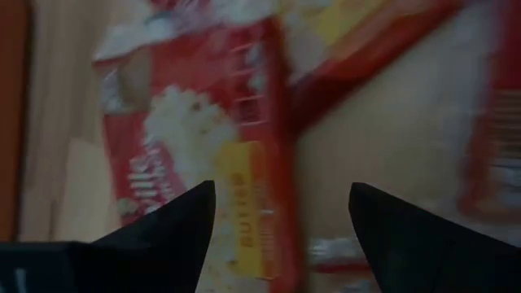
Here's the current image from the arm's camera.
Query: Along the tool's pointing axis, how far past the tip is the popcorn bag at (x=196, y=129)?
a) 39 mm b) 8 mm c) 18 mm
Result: c
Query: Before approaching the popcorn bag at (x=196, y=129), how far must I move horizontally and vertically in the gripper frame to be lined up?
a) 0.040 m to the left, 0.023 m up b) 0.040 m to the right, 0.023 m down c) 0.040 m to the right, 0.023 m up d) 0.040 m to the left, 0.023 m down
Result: a
